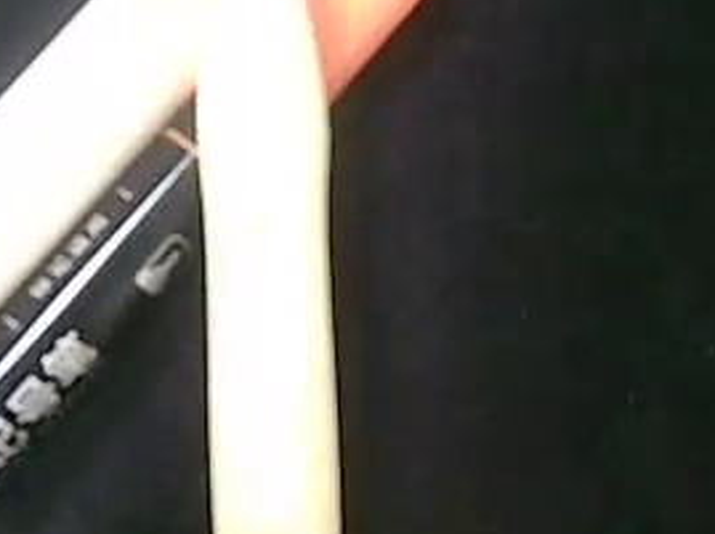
1. How far off is pixel (17, 25) from the cream pen near (267, 280)?
1.5 in
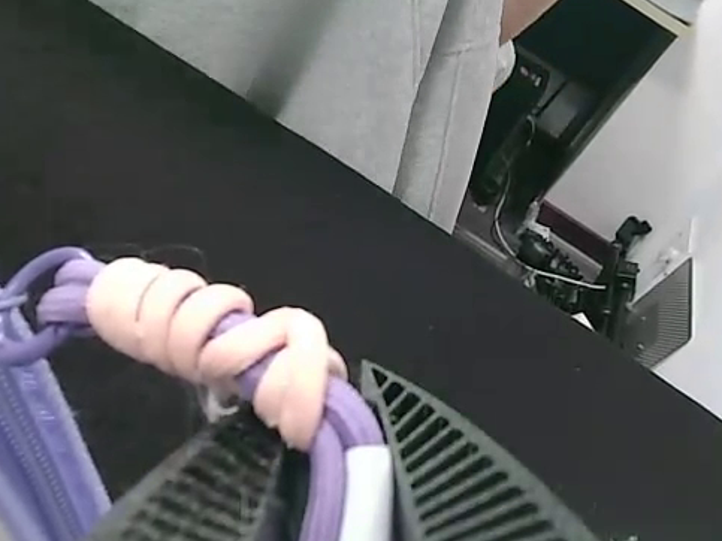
2. How far off is the purple strap near (319, 486) from pixel (586, 181)?
77.1 in
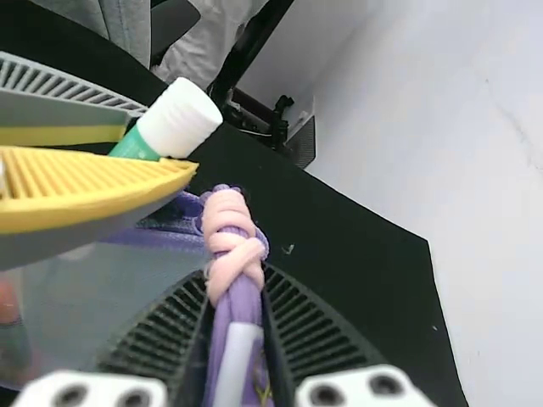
3. How far off is pixel (367, 52) from pixel (338, 138)?
13.6 in
